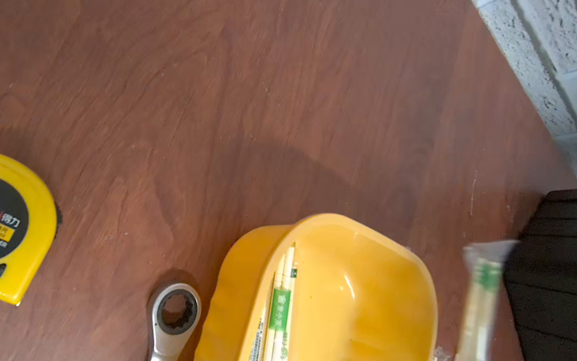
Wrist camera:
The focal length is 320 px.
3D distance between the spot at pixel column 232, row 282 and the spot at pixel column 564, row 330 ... 46 cm
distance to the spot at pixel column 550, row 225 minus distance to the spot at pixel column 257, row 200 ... 26 cm
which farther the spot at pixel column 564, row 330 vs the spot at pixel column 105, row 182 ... The spot at pixel column 564, row 330
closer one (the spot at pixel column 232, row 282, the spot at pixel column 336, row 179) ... The spot at pixel column 232, row 282
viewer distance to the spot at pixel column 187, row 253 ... 20 cm
